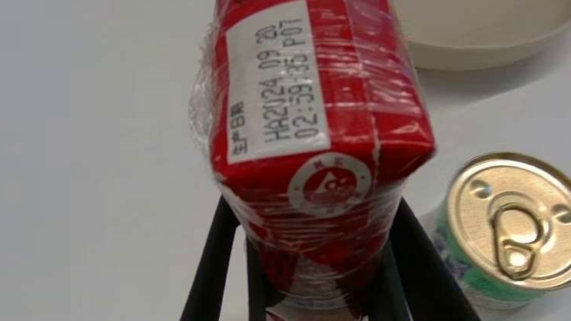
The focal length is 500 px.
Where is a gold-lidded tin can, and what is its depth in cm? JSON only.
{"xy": [515, 235], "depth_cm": 21.3}
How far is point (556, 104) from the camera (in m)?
0.296
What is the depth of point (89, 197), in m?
0.248
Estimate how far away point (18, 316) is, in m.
0.217
